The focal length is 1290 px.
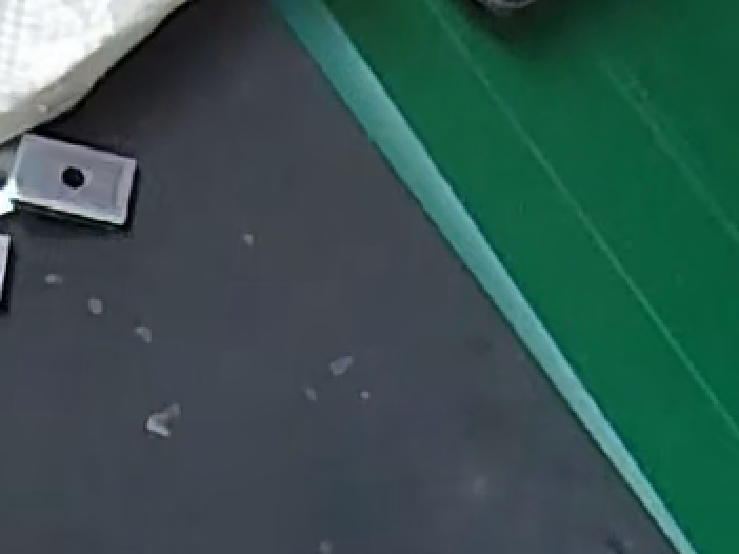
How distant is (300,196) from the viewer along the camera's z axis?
0.34m

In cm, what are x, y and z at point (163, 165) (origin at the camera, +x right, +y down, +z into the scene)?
(-5.4, -2.9, 34.2)

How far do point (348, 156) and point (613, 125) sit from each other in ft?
0.29

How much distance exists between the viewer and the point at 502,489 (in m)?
0.29

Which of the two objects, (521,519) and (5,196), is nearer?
(521,519)

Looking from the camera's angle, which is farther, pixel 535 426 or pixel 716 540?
pixel 716 540

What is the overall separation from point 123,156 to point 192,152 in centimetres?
1.8

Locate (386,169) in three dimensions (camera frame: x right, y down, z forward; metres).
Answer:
(0.005, -0.028, 0.342)

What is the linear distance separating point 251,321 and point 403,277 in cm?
3.9

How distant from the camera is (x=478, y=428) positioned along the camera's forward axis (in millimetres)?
303

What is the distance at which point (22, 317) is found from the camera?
320mm

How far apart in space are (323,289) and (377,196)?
31 mm

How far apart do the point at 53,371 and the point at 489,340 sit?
105 mm

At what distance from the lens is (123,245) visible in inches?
12.98

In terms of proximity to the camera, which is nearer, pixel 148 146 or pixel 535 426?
pixel 535 426

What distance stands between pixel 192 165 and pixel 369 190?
0.153 ft

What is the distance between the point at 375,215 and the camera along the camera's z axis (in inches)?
13.12

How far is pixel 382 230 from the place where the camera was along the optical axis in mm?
331

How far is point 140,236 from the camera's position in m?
0.33

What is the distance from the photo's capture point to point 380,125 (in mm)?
351

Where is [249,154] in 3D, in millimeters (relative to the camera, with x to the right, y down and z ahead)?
(-31, -32, 342)
